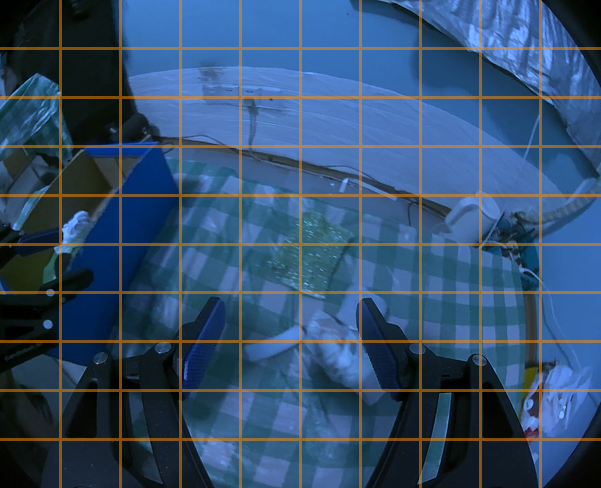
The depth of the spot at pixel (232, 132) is eight hundred ninety-three millimetres.
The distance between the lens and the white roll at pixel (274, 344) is two hundred forty-one millimetres.
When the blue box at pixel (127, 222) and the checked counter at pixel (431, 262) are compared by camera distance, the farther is the checked counter.
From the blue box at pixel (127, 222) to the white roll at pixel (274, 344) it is two hundred thirty-three millimetres.
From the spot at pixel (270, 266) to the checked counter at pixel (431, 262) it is two hundred forty millimetres.
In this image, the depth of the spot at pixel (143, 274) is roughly two hundred sixty-eight millimetres.
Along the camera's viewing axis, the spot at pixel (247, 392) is two hundred fifteen millimetres out.
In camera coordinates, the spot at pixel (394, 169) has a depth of seven hundred eighty-three millimetres.
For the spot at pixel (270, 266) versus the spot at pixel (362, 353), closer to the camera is the spot at pixel (362, 353).
